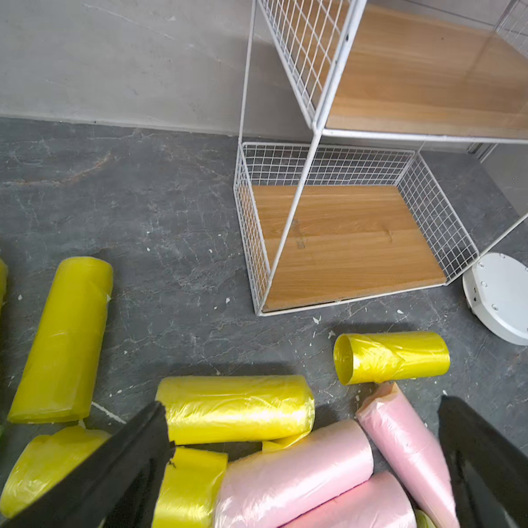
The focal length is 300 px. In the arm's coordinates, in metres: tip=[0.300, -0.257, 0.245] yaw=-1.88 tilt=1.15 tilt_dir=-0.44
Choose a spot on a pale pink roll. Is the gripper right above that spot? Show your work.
Pale pink roll: at (275, 485)
Where the gripper would land: (241, 466)
Error right in the image: about 0.027 m
Error up in the image: about -0.011 m
Image right, in the arm's axes = (cos(yaw), sin(yaw)) = (cos(-1.88), sin(-1.88)) = (-0.304, -0.953)
Image up, in the arm's axes = (-sin(yaw), cos(yaw)) = (0.953, -0.304)
Move = error right * image right + error up * image up = 0.027 * (-0.304, -0.953) + (-0.011) * (0.953, -0.304) = (-0.019, -0.022) m
Goal = tip + move = (0.300, -0.257) + (-0.019, -0.022) = (0.281, -0.279) m
Length of the move = sqrt((-0.019)^2 + (-0.022)^2) = 0.029 m
Lined up (within 0.02 m)? 0.029 >= 0.02, so no
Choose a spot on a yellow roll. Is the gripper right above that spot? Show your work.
Yellow roll: at (55, 391)
Where the gripper would land: (241, 466)
Error right in the image: about -0.152 m
Error up in the image: about 0.044 m
Image right, in the arm's axes = (cos(yaw), sin(yaw)) = (cos(-1.88), sin(-1.88)) = (-0.304, -0.953)
Image up, in the arm's axes = (-sin(yaw), cos(yaw)) = (0.953, -0.304)
Move = error right * image right + error up * image up = -0.152 * (-0.304, -0.953) + 0.044 * (0.953, -0.304) = (0.088, 0.131) m
Goal = tip + move = (0.300, -0.257) + (0.088, 0.131) = (0.388, -0.126) m
Length of the move = sqrt(0.088^2 + 0.131^2) = 0.158 m
Lined up (within 0.02 m)? 0.158 >= 0.02, so no
